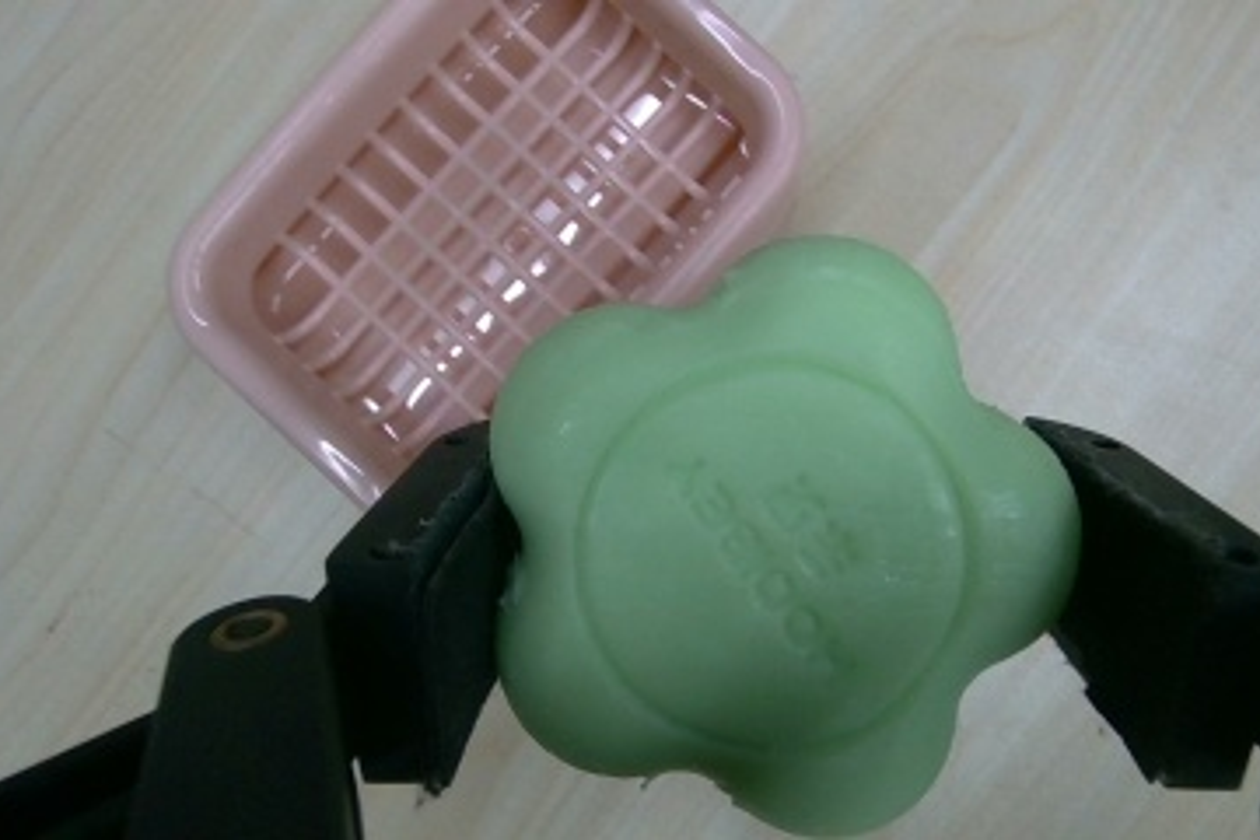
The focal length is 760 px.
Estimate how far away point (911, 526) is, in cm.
7.2
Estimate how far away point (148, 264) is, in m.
0.184
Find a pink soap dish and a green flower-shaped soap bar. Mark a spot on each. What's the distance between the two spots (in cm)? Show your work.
Pink soap dish: pixel (526, 166), depth ≈ 17.2 cm
Green flower-shaped soap bar: pixel (799, 523), depth ≈ 7.2 cm
Offset in the image plane ≈ 8.4 cm
Depth offset = 17.2 − 7.2 = 10.0 cm
Straight-line distance = √(offset in the image plane² + depth offset²) = √(8.4² + 10.0²) = 13.1 cm
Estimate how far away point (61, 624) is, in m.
0.183
